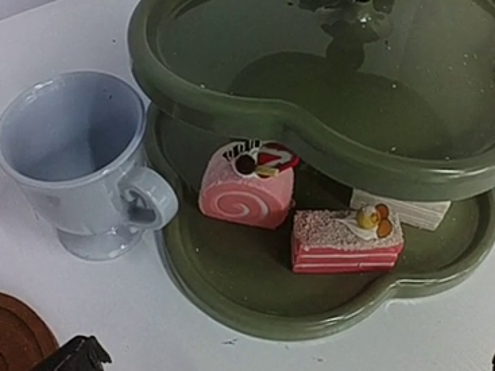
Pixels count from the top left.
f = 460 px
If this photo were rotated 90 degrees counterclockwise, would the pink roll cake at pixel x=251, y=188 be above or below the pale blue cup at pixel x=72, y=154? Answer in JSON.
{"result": "above"}
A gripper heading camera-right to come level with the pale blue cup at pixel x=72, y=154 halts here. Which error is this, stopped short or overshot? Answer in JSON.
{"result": "overshot"}
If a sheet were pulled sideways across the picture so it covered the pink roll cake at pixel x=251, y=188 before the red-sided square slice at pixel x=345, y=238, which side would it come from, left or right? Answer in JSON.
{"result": "left"}
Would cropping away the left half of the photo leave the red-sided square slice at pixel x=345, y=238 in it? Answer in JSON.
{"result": "yes"}
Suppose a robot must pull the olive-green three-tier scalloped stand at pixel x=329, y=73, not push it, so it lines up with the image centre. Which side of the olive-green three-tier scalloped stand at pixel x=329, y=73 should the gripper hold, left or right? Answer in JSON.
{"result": "left"}
